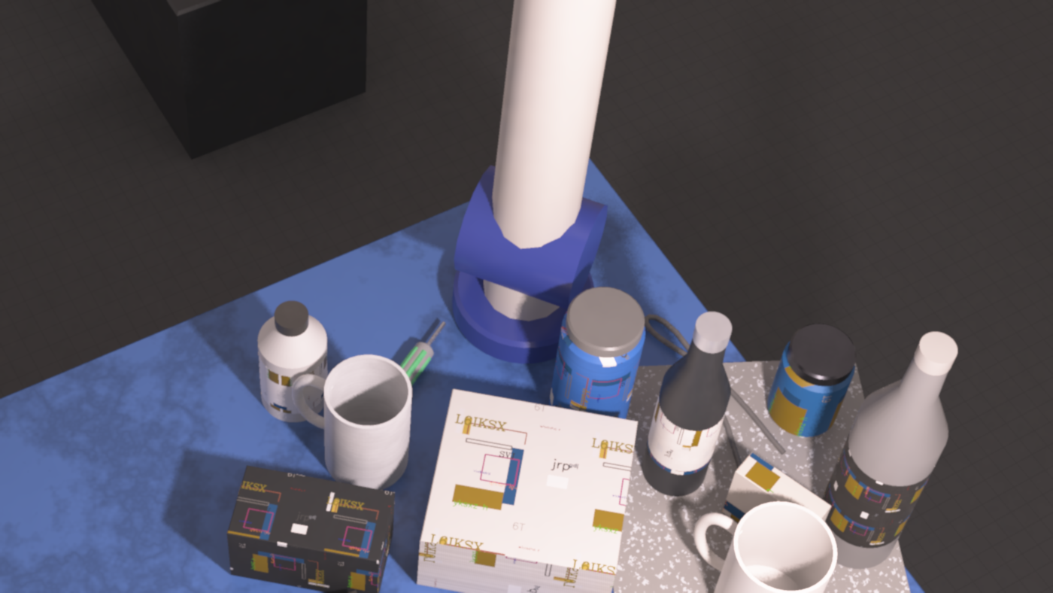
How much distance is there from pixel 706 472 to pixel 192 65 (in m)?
1.245

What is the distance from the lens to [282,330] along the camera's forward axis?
1.654m

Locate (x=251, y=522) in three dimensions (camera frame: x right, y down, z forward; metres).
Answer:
(-0.232, 0.191, 1.596)

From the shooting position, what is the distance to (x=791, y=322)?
2759 millimetres

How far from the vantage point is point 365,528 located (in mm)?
1601

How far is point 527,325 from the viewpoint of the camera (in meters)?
1.786

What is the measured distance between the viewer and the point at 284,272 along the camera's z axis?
2738 millimetres

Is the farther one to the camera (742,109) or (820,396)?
(742,109)

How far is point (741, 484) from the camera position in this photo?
5.483 feet

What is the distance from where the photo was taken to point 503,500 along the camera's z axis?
5.313ft

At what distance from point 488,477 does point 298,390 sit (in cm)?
19.2

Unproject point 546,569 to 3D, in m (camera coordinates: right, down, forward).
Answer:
(0.017, 0.230, 1.597)

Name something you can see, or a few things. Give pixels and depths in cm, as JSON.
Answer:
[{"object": "box", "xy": [310, 532], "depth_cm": 159.5}]

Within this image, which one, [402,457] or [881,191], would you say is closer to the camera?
[402,457]

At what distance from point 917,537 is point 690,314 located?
33.94 inches

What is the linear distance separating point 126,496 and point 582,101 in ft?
1.782

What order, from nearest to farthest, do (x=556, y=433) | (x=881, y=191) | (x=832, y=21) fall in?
(x=556, y=433) → (x=881, y=191) → (x=832, y=21)

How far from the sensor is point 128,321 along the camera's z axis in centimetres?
266.7
